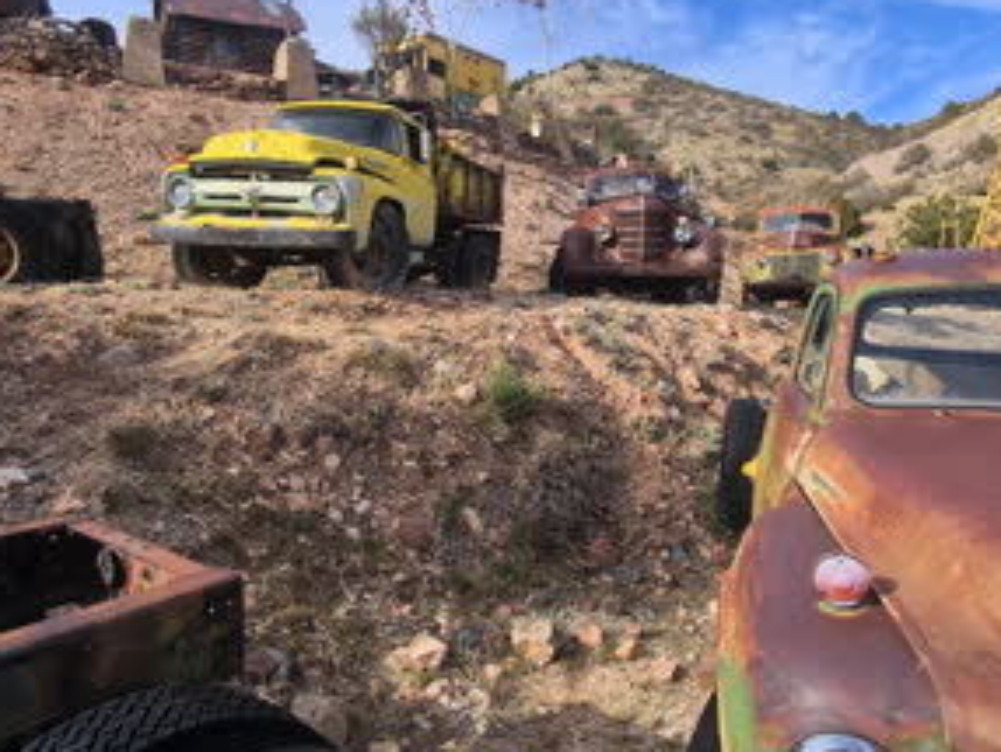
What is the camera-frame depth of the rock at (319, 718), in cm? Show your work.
Edge pixels: (292, 698), (349, 733)
Actual size across the view ≈ 23.9 cm
Size in the image = √((349 − 292)² + (733 − 698)²) = 67 px
Focal length ≈ 870 px
Depth = focal length × actual size ÷ size in the image = 870 × 23.9 ÷ 67 = 310.3 cm
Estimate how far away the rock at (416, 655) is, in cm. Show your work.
Edge pixels: (394, 672), (444, 641)
Actual size across the view ≈ 24.8 cm
Size in the image = √((444 − 394)² + (672 − 641)²) = 59 px
Depth = focal length × actual size ÷ size in the image = 870 × 24.8 ÷ 59 = 365.7 cm
